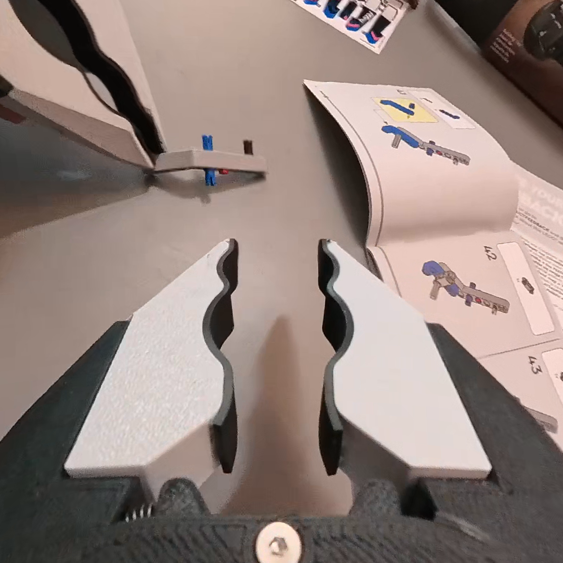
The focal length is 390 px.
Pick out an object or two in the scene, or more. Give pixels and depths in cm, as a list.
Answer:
- open instruction booklet (456, 216): 22.2 cm
- sticker sheet (351, 10): 29.8 cm

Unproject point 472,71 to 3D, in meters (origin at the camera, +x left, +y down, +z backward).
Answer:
(-0.153, -0.170, -0.312)

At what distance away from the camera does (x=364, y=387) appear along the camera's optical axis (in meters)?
0.077

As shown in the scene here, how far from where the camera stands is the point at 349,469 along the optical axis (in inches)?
2.94

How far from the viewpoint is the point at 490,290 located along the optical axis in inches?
8.53

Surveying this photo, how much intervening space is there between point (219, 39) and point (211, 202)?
0.410ft

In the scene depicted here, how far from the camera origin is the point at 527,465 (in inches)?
2.51

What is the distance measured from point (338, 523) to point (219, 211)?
165 millimetres

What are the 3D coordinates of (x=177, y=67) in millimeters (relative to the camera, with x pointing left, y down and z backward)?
(62, -127, -228)

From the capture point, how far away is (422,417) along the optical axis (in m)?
0.071

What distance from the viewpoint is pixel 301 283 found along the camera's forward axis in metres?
0.194

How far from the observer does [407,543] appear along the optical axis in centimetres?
5.1

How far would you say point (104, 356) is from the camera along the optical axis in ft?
0.272

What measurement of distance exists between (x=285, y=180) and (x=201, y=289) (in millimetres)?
130
